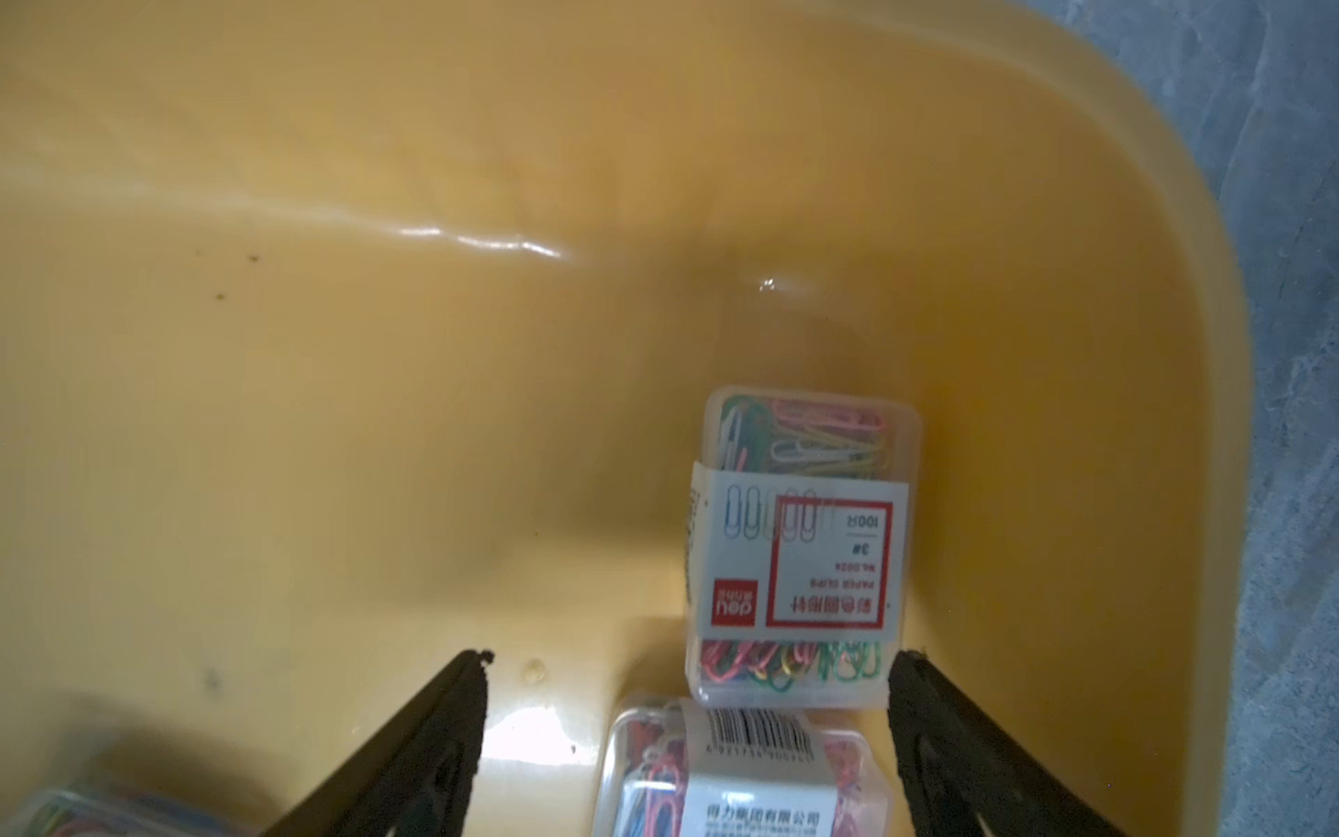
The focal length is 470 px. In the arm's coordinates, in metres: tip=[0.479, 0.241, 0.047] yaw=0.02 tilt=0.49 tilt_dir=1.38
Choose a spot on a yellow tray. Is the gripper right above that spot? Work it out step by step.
Yellow tray: at (402, 251)
Where the gripper would land: (670, 617)
Offset right in the image ≈ -0.069 m
Offset up in the image ≈ 0.089 m
Image right, in the arm's axes = (cos(yaw), sin(yaw)) = (cos(0.02), sin(0.02)) = (1.000, 0.020)
Image up, in the arm's axes = (-sin(yaw), cos(yaw)) = (-0.020, 1.000)
Move = offset right × image right + offset up × image up = -0.069 × (1.000, 0.020) + 0.089 × (-0.020, 1.000) = (-0.071, 0.088) m
New position = tip + move = (0.479, 0.241) + (-0.071, 0.088) = (0.408, 0.329) m
Length of the move = √((-0.071)² + 0.088²) = 0.113 m
Lined up (within 0.02 m)? 0.113 ≥ 0.02, so no
